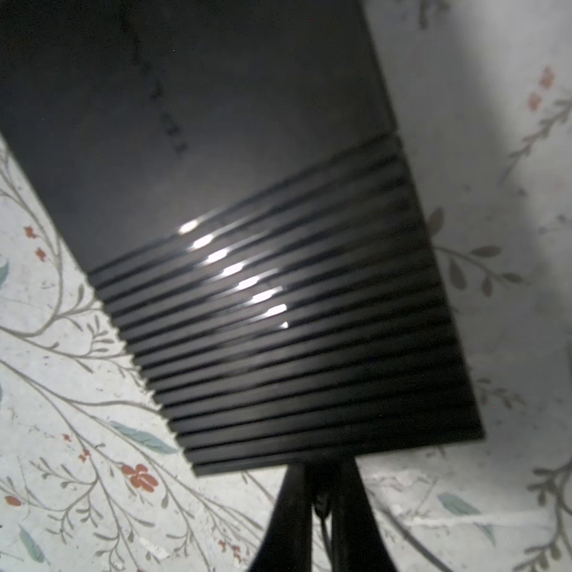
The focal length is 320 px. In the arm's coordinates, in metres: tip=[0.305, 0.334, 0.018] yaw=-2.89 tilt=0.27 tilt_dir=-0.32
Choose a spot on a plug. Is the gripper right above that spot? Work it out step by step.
Plug: at (321, 499)
Spot straight below the gripper: (325, 442)
Error right in the image ≈ 0.005 m
Error up in the image ≈ 0.010 m, ignoring height (the point only appears below the landing spot because of the viewpoint)
Image right, in the arm's axes = (cos(yaw), sin(yaw)) = (cos(-2.89), sin(-2.89)) = (-0.969, -0.249)
Image up, in the arm's axes = (-sin(yaw), cos(yaw)) = (0.249, -0.969)
Move = error right × image right + error up × image up = 0.005 × (-0.969, -0.249) + 0.010 × (0.249, -0.969) = (-0.002, -0.011) m
Goal = tip + move = (0.305, 0.334) + (-0.002, -0.011) = (0.303, 0.323) m
Length of the move = √((-0.002)² + (-0.011)²) = 0.011 m
Lined up (within 0.02 m)? 0.011 < 0.02, so yes
